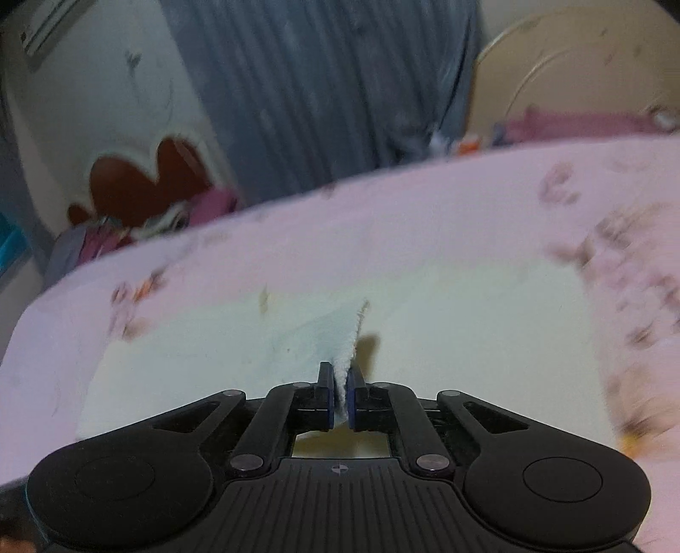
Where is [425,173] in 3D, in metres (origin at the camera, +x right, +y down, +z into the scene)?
(0.113, -0.160, 0.393)

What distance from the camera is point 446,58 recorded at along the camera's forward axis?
40.46 inches

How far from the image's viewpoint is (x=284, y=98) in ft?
4.01

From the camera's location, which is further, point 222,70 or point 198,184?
point 198,184

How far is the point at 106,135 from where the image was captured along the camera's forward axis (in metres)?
1.35

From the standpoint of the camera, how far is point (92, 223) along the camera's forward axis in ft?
4.99

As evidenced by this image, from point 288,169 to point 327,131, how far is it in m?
0.27

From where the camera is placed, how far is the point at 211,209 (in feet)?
4.80

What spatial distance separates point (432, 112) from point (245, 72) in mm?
859

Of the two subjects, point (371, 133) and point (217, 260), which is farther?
point (371, 133)

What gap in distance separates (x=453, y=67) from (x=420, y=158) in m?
0.45

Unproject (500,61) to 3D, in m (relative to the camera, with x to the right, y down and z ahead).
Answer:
(0.707, -1.026, 0.996)

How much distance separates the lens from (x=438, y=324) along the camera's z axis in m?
0.22

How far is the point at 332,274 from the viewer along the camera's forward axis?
0.973 feet

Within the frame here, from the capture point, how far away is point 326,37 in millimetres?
1010

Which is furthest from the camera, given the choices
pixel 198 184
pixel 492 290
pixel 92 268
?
pixel 198 184

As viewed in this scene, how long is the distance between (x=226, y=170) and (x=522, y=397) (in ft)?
5.45

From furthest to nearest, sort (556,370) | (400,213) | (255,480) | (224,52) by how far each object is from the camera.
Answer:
(224,52) > (400,213) > (556,370) > (255,480)

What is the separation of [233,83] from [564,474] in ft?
5.23

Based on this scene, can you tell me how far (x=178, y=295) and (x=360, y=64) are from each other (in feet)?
4.09

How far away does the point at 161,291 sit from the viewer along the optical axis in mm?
377

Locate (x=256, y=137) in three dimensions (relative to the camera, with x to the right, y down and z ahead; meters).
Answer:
(-0.400, -0.741, 1.347)

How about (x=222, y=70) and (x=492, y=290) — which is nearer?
(x=492, y=290)
